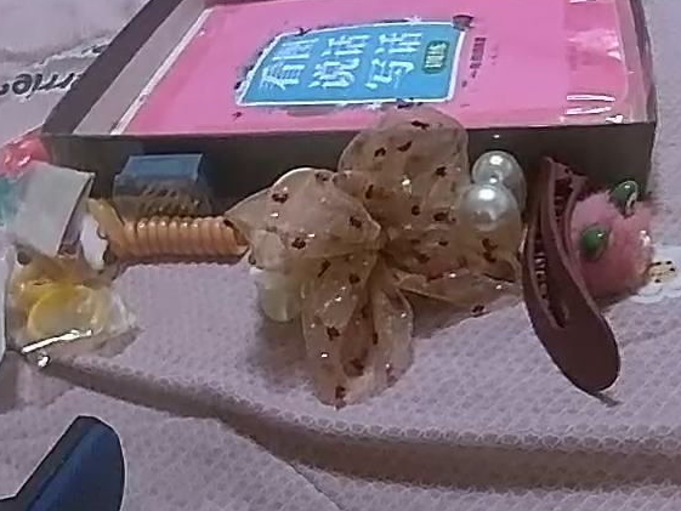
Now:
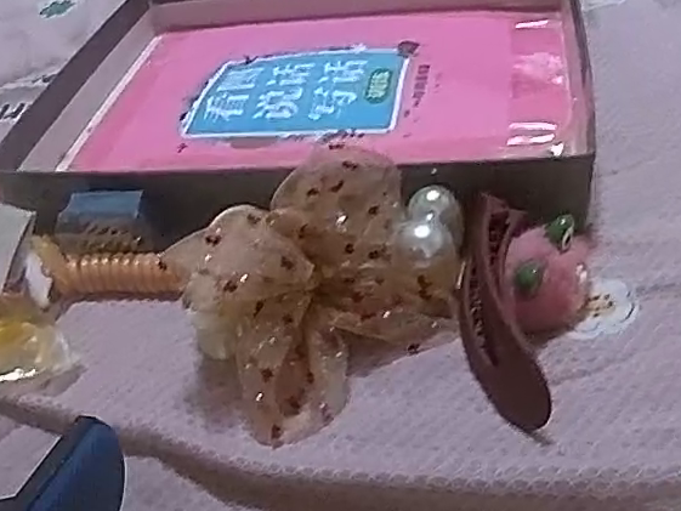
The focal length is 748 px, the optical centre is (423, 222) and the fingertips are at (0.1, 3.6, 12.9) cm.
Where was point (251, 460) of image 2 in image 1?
[316, 419]
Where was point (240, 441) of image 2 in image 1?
[304, 400]
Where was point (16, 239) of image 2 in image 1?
[72, 202]
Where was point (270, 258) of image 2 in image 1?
[338, 217]
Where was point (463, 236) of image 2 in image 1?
[526, 200]
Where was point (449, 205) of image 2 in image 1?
[513, 170]
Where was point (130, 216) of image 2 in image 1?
[189, 179]
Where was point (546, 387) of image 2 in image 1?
[615, 348]
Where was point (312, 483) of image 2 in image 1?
[377, 442]
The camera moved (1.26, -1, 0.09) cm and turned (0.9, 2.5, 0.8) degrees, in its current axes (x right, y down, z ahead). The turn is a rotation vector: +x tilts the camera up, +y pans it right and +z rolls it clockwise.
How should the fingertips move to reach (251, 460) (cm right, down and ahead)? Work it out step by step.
Same point in image 1: (316, 419)
Lens distortion: too large to triangulate
Estimated depth ≈ 24.1 cm
Right of the camera ≈ -5.9 cm
Down from the camera ≈ 8.1 cm
From the fingertips = (right, down, depth) - fingertips = (-5.9, 8.1, 24.1) - (0.1, 3.6, 12.9) = (-6.0, 4.5, 11.2) cm
Between the fingers? no
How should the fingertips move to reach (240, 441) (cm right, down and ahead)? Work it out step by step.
Same point in image 1: (304, 400)
Lens distortion: too large to triangulate
Estimated depth ≈ 25.5 cm
Right of the camera ≈ -6.6 cm
Down from the camera ≈ 7.9 cm
From the fingertips = (right, down, depth) - fingertips = (-6.6, 7.9, 25.5) - (0.1, 3.6, 12.9) = (-6.7, 4.3, 12.6) cm
Between the fingers? no
